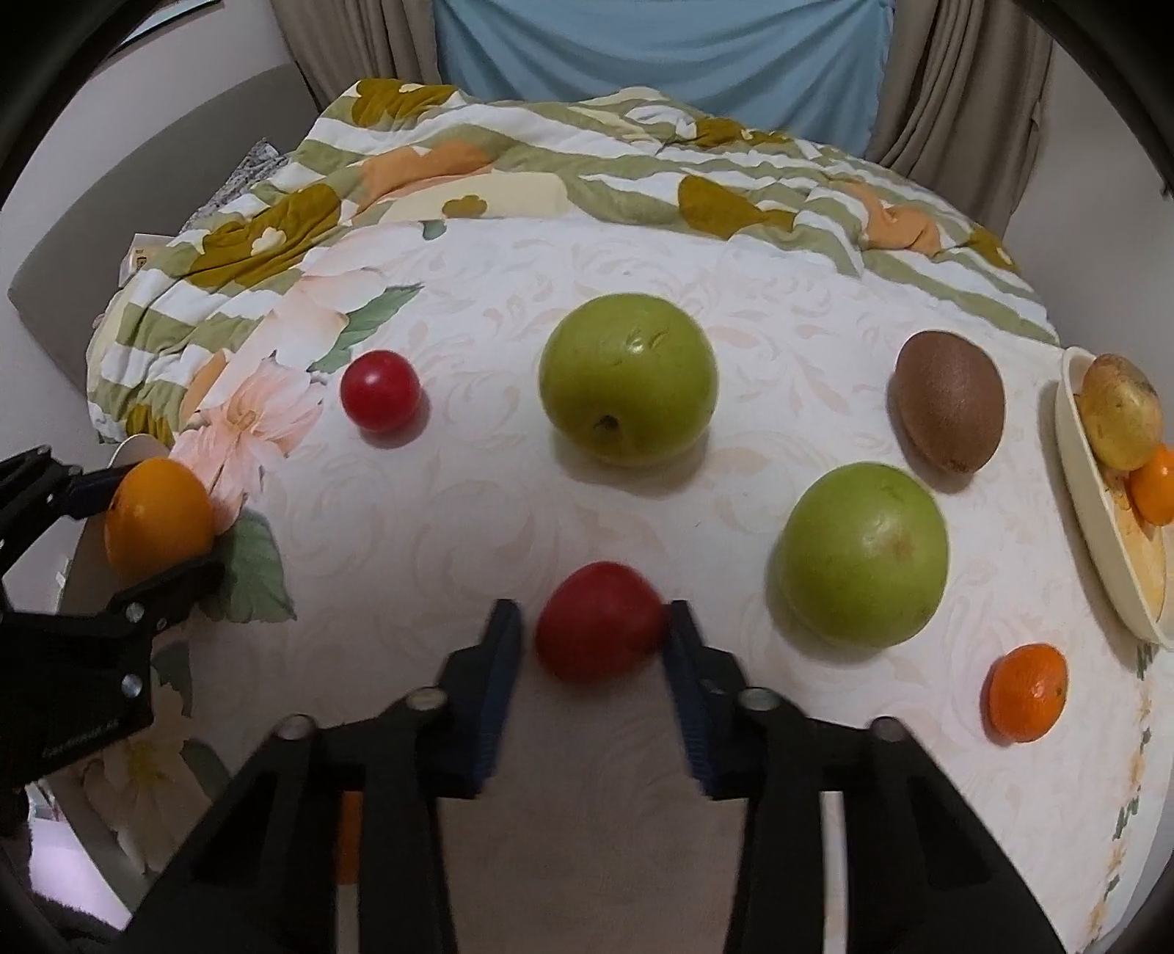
Is it wrong to say that the red fruit near (605, 621) sits left of the kiwi near (947, 385) from the camera's point of view? Return JSON. -> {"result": "no"}
A vertical partition drawn in the image halfway between the kiwi near (947, 385) and the red fruit near (605, 621) splits the picture in two. Which part holds the red fruit near (605, 621): left or right? Return JSON. -> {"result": "left"}
